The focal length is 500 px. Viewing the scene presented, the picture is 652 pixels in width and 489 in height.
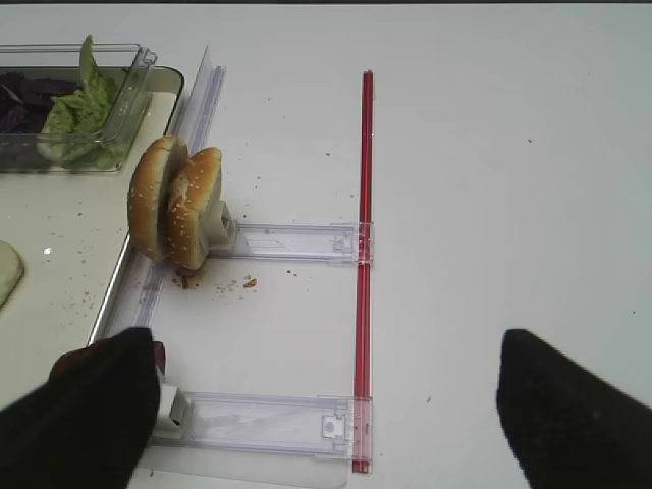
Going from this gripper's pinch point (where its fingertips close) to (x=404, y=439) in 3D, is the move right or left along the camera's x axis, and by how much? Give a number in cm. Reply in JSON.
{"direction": "right", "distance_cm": 4.8}

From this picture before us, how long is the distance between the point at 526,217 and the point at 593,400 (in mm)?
359

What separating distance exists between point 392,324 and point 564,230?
0.553 feet

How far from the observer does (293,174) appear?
45.7cm

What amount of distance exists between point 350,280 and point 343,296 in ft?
0.051

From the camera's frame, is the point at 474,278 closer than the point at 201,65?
Yes

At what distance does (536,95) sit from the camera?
514mm

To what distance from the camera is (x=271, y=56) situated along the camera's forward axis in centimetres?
56.7

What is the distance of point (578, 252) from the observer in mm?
398

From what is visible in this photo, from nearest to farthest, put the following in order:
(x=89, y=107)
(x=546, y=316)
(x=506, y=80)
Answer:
(x=546, y=316) < (x=89, y=107) < (x=506, y=80)

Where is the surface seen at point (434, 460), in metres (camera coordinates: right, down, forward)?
(0.065, 0.143, 0.310)

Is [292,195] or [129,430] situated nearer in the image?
[129,430]

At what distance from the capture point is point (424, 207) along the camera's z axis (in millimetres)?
430

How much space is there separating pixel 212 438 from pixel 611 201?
0.369 m

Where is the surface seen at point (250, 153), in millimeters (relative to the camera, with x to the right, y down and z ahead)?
(-75, -73, 475)

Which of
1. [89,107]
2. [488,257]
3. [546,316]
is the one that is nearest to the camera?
[546,316]

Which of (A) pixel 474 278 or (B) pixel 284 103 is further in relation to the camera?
(B) pixel 284 103

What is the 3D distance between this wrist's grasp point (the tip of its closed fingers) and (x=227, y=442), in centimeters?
23.4

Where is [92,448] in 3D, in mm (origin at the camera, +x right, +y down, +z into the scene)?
(-43, 40, 91)

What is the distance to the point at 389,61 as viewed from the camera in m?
0.556

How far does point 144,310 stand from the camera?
1.235ft

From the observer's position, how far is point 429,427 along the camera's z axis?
12.66 inches

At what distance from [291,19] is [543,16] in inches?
11.91

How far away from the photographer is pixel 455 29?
0.591 meters

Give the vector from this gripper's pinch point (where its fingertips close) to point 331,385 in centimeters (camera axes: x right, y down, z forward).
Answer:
(0.2, 7.3, 22.0)

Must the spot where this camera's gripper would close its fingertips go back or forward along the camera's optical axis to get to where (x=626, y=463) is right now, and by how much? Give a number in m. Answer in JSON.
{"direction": "back", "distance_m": 0.048}

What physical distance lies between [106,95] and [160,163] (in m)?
0.208
